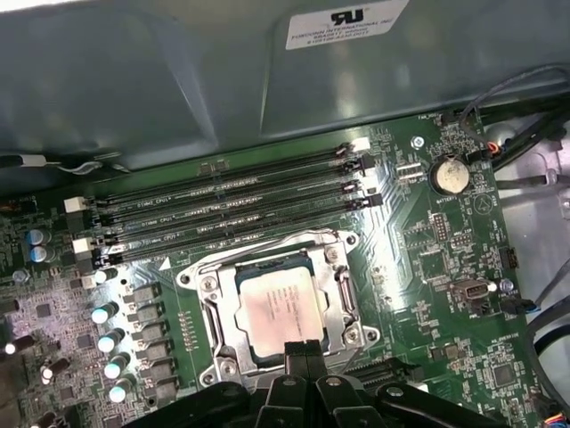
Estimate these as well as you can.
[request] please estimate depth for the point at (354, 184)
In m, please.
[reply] About 0.194 m.
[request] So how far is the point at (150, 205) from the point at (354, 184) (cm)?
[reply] About 11.1 cm.
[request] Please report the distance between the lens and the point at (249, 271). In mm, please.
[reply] About 191 mm.
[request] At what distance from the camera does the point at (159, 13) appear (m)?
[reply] About 0.072 m.
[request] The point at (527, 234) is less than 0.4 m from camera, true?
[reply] Yep.
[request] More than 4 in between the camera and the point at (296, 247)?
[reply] Yep.
